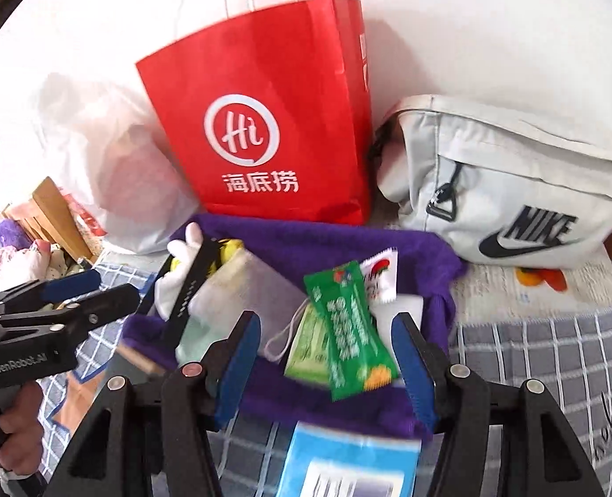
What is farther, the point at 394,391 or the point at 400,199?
the point at 400,199

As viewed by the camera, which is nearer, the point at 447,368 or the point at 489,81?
the point at 447,368

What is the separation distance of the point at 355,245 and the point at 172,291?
20.7 centimetres

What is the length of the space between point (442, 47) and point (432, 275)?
269 millimetres

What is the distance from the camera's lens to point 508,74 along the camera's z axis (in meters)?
0.216

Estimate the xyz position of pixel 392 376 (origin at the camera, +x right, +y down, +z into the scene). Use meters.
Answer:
(0.065, 0.099, 0.185)

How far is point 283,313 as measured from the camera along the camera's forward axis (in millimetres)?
271

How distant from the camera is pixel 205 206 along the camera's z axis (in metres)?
0.373

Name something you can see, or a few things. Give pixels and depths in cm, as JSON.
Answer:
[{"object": "green sachet", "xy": [352, 331], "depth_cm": 22.3}, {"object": "blue box", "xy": [347, 472], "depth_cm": 13.1}]

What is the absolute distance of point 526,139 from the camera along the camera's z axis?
0.176 metres

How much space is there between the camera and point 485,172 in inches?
8.15

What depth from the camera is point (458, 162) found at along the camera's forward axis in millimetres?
219

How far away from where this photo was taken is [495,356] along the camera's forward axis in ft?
0.661

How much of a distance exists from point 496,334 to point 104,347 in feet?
1.622

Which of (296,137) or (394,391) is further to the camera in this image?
(296,137)

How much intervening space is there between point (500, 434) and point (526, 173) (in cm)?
24.3

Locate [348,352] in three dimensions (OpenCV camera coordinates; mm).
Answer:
(34, 86, 213)

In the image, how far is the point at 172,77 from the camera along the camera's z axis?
0.708 ft
